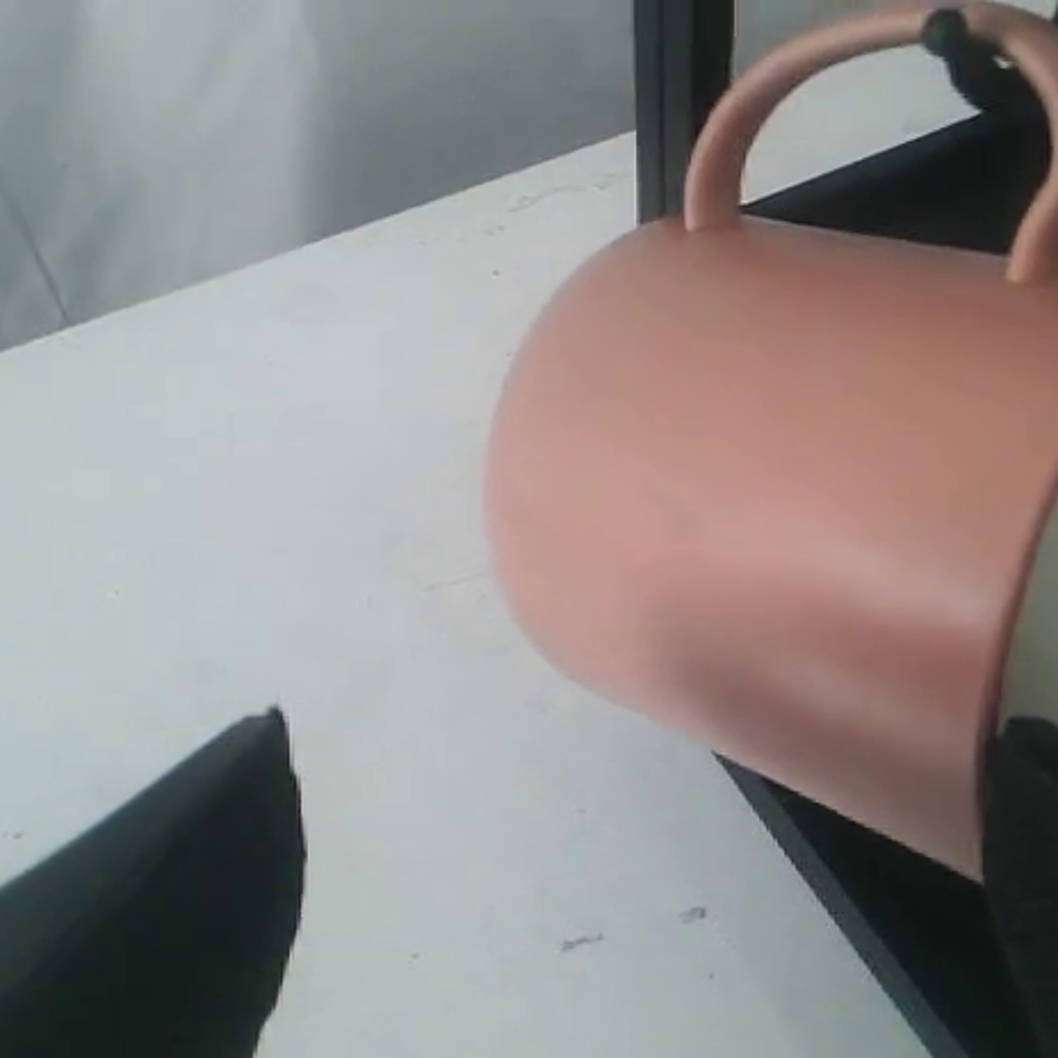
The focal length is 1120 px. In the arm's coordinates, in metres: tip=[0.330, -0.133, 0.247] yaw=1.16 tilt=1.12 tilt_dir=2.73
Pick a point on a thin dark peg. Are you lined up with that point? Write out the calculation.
Thin dark peg: pixel (945, 35)
Spot straight below the gripper: below the image
Error right in the image ≈ 0.038 m
Error up in the image ≈ 0.081 m
Image right, in the arm's axes = (cos(yaw), sin(yaw)) = (cos(1.16), sin(1.16)) = (0.399, 0.917)
Image up, in the arm's axes = (-sin(yaw), cos(yaw)) = (-0.917, 0.399)
Move = error right × image right + error up × image up = 0.038 × (0.399, 0.917) + 0.081 × (-0.917, 0.399) = (-0.059, 0.067) m
Target = tip + move = (0.330, -0.133) + (-0.059, 0.067) = (0.271, -0.066) m
Distance to move = √((-0.059)² + 0.067²) = 0.089 m
Lined up (within 0.02 m)? 0.089 ≥ 0.02, so no
